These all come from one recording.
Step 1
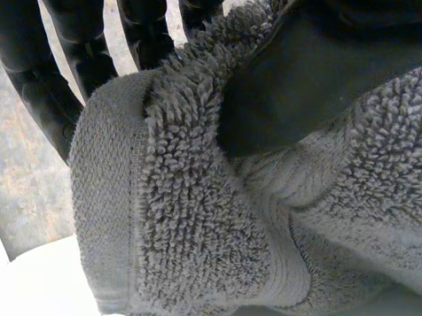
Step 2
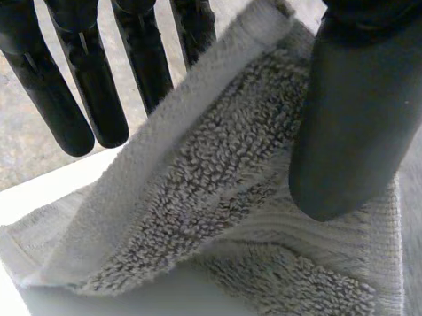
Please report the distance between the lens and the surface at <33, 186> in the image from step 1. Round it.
62 cm
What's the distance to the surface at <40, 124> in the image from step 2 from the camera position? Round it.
58 cm
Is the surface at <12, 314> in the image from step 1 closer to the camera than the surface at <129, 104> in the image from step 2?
yes
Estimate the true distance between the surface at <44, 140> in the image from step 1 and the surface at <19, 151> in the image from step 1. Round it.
5 cm
